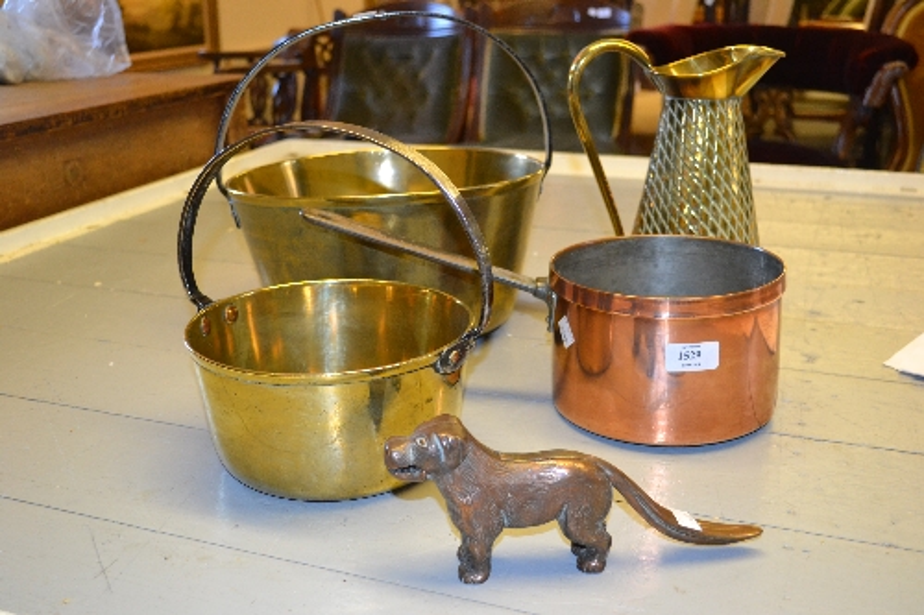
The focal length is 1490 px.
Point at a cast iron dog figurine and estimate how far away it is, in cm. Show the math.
Position in the image: (533, 495)
Endpoints: (385, 462), (754, 536)
Span in pixels = √((754 − 385)² + (536 − 462)²) = 376 px
Physical span ≈ 25.9 cm
Depth = focal length × physical span / span in pixels = 1490 × 25.9 / 376 = 102.6 cm
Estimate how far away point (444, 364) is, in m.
1.118
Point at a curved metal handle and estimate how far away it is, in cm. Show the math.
Position in the image: (370, 19)
Endpoints: (237, 85), (529, 71)
Span in pixels = √((529 − 237)² + (85 − 71)²) = 292 px
Physical span ≈ 27.6 cm
Depth = focal length × physical span / span in pixels = 1490 × 27.6 / 292 = 140.8 cm
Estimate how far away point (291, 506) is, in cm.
114.3
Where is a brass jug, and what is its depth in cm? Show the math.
Position in the image: (690, 141)
Endpoints: (680, 60), (701, 235)
Span in pixels = √((701 − 680)² + (235 − 60)²) = 176 px
Physical span ≈ 16.5 cm
Depth = focal length × physical span / span in pixels = 1490 × 16.5 / 176 = 139.7 cm
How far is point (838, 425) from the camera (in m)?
1.261
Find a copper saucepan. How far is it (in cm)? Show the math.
Position in the image: (653, 333)
Endpoints: (302, 215), (778, 370)
Span in pixels = √((778 − 302)² + (370 − 215)²) = 501 px
Physical span ≈ 39.9 cm
Depth = focal length × physical span / span in pixels = 1490 × 39.9 / 501 = 118.7 cm
